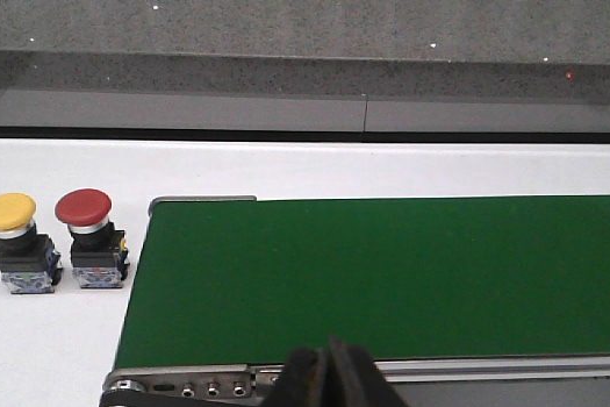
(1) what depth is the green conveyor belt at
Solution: ~373 mm
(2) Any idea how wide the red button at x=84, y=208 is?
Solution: ~38 mm
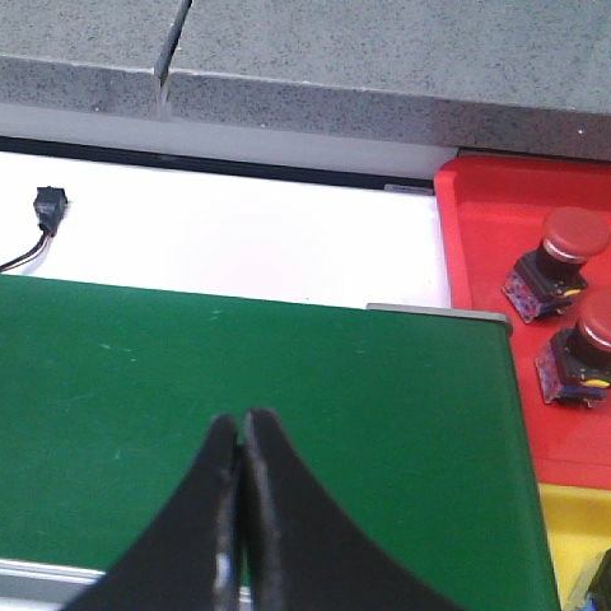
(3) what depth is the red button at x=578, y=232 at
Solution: ~377 mm
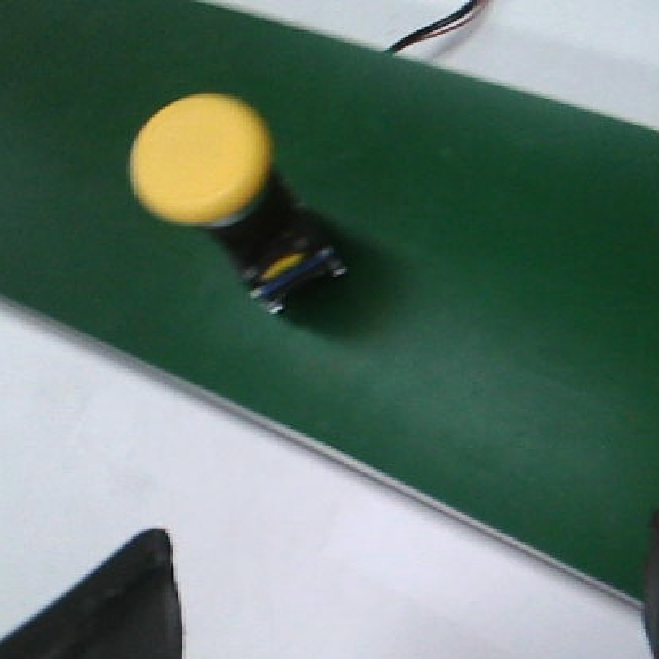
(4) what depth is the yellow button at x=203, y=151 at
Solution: ~202 mm
